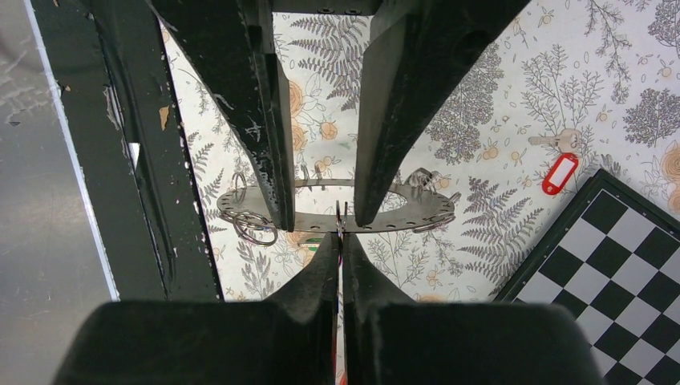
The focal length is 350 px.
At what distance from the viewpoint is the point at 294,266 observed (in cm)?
40.0

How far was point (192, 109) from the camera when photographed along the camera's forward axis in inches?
14.54

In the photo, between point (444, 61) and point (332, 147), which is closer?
point (444, 61)

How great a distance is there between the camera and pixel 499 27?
0.071 metres

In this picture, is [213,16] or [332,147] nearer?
[213,16]

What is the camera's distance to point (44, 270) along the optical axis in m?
0.407

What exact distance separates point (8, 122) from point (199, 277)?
10.47 inches

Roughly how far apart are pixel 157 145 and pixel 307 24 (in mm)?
206

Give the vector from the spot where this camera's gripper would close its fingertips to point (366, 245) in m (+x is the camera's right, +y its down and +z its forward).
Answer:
(0.027, 0.037, 0.243)

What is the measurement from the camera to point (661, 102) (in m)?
0.355

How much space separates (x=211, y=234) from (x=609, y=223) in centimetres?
43.2

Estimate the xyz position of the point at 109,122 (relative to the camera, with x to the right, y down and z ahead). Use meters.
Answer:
(-0.253, -0.080, 0.371)

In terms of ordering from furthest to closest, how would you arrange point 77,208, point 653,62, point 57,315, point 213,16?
point 57,315 → point 77,208 → point 653,62 → point 213,16

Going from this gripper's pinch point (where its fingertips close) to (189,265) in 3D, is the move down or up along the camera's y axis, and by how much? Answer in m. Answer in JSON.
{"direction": "down", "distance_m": 0.062}

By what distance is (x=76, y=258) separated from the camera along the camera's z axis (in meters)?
0.403

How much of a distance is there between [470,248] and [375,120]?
32.9 centimetres

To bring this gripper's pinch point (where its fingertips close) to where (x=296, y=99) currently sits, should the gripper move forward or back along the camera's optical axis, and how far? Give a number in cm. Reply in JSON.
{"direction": "forward", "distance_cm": 21.5}

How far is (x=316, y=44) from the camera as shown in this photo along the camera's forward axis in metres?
0.354

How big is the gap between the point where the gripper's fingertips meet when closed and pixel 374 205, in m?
0.034

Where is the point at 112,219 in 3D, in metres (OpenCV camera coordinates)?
(-0.263, 0.026, 0.392)

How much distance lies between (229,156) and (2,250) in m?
0.297

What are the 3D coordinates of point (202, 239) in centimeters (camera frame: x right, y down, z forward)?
(-16.1, 4.9, 39.6)

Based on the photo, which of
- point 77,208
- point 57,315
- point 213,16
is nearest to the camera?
point 213,16

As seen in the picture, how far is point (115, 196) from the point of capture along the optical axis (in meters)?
0.387

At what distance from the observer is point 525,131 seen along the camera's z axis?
0.364 metres

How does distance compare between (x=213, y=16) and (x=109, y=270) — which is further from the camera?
(x=109, y=270)
